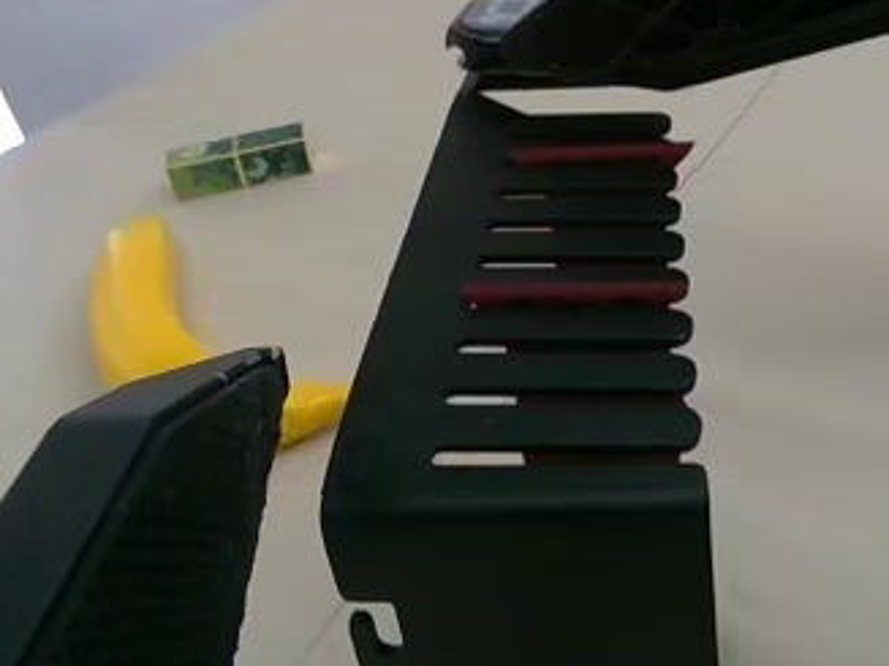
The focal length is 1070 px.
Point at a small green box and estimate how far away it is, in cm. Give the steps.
Location: (237, 156)
Edge pixels: (170, 176), (305, 147)
Size in the image = sqrt((305 - 170)^2 + (176 - 147)^2) = 138 px
Actual size ≈ 6.9 cm
Depth = focal length * actual size / size in the image = 1070 * 6.9 / 138 = 53.5 cm
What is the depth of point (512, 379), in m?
0.138
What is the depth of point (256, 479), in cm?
9.7
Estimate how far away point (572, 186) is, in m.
0.167
